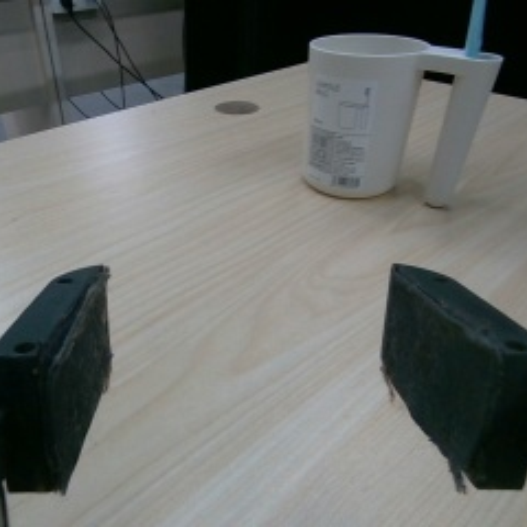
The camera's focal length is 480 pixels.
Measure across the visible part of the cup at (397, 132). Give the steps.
Physical size ≈ 9.9 cm
Edge pixels: (393, 186), (407, 37)
Apparent size = √((407 - 393)² + (186 - 37)²) = 150 px
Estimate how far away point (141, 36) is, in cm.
163.3
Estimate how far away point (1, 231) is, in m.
0.309
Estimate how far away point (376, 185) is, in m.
0.329
